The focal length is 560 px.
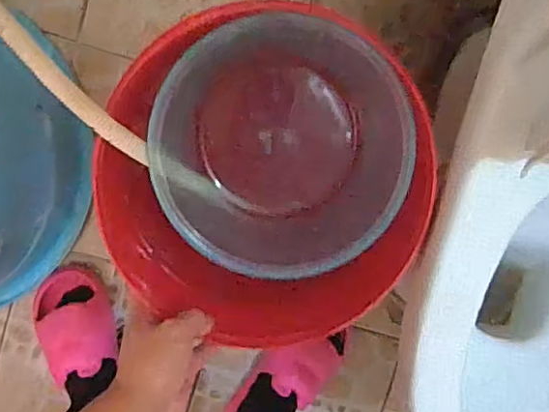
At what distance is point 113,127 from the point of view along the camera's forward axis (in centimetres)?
45.3

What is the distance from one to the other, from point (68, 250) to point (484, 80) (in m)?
0.617

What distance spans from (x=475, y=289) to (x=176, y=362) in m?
0.259

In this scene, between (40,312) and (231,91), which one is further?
(40,312)

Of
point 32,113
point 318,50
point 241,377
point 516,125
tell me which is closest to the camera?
point 516,125

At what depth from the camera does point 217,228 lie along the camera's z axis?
0.550 meters

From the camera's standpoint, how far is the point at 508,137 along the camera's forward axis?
1.431 feet

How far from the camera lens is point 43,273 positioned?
808 mm

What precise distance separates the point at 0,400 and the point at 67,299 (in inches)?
8.02

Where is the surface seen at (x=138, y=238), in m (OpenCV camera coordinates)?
(-0.130, 0.030, 0.544)

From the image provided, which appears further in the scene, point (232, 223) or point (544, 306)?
point (544, 306)

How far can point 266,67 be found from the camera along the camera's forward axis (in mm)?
532

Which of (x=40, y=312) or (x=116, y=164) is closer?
(x=116, y=164)

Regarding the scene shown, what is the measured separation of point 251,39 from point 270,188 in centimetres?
14.7

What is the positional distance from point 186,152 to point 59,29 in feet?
1.147

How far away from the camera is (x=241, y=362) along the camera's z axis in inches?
35.59

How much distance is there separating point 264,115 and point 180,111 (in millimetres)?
82

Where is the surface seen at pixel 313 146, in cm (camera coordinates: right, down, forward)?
(3.9, -5.9, 54.6)

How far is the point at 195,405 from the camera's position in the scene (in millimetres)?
910

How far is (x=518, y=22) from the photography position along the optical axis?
434 mm

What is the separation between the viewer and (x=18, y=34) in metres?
0.396

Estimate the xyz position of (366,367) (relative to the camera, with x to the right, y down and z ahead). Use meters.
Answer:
(0.144, 0.249, 0.900)

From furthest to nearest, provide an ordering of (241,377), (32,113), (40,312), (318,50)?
1. (241,377)
2. (40,312)
3. (32,113)
4. (318,50)
